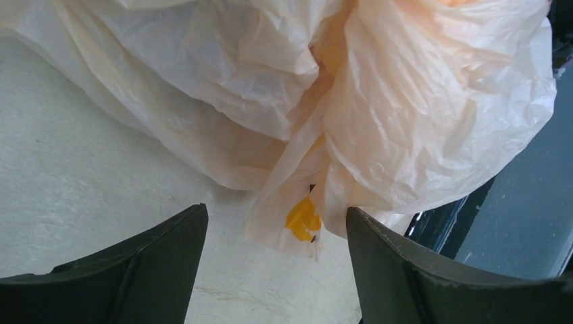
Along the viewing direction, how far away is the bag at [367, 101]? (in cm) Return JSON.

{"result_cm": 11.4}

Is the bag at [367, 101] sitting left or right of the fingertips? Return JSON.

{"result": "right"}

